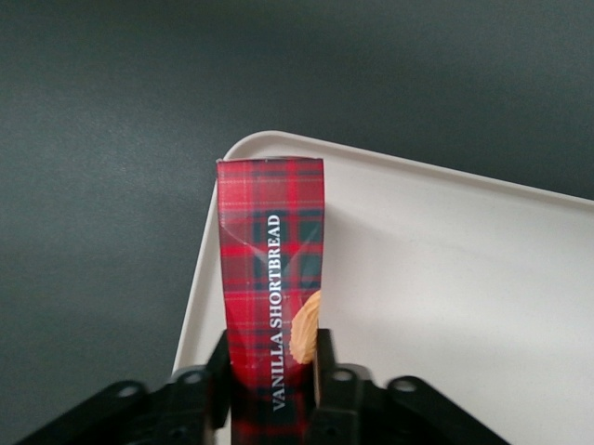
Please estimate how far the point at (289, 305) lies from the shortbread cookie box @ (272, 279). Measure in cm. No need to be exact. 1 cm
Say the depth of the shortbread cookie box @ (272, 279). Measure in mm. 130 mm
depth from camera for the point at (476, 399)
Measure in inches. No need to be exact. 9 in
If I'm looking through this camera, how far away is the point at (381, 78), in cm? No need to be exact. 25 cm
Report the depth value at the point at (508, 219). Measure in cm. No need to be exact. 24 cm
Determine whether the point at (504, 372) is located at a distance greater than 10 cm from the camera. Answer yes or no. yes
